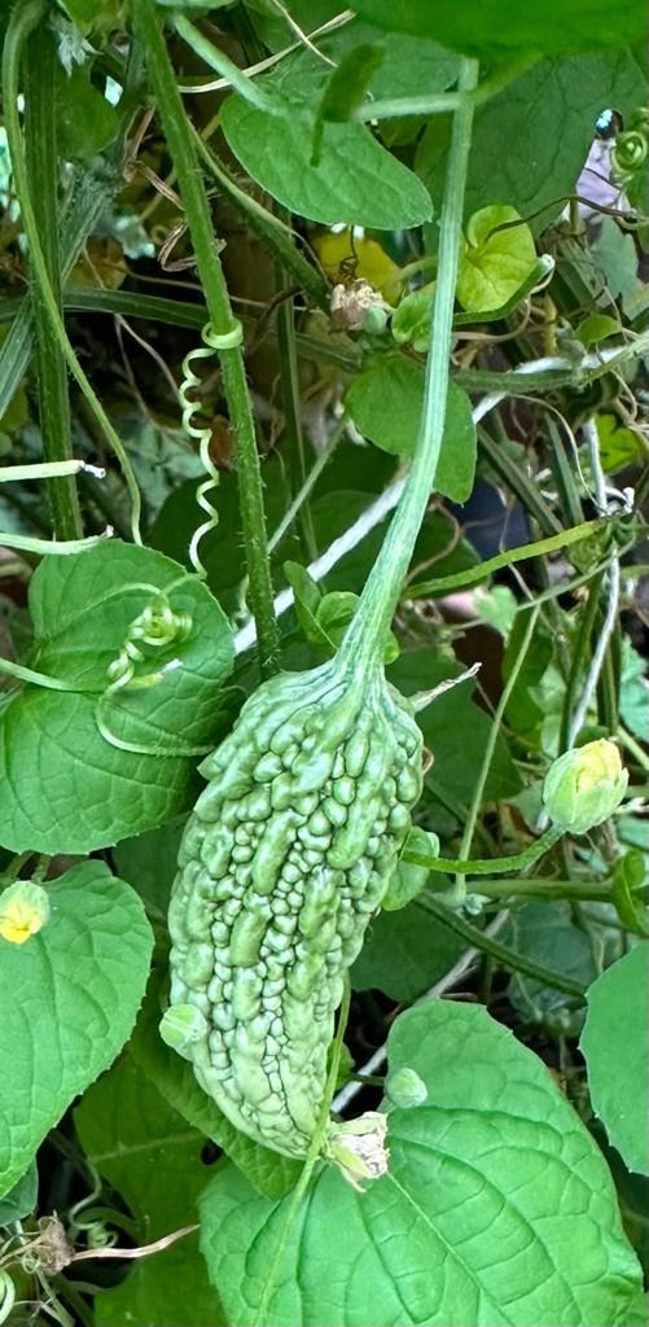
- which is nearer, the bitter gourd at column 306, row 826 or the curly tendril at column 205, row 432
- The bitter gourd sits closer.
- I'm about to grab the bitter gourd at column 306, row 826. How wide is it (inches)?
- 1.6 inches or so.
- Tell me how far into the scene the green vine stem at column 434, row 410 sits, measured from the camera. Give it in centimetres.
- About 36.6 centimetres from the camera.
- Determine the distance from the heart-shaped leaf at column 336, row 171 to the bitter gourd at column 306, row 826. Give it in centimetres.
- The distance is about 13.3 centimetres.
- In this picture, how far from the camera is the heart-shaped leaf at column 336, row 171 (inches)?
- That's 15.3 inches.
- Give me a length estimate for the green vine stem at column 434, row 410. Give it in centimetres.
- 12.0 centimetres.
